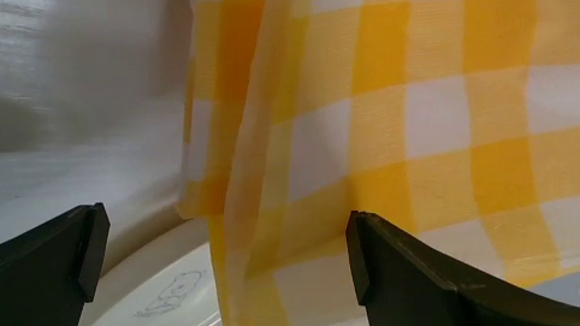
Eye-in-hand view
Query: How much do the fingers need to go left or right to get in line with the cloth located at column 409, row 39? Roughly is fine. Say it as you would aloud.
Result: right: two inches
Query: Robot self-check: advance 0.63 inches in gripper direction; still short of the cloth? True or false?
Result: true
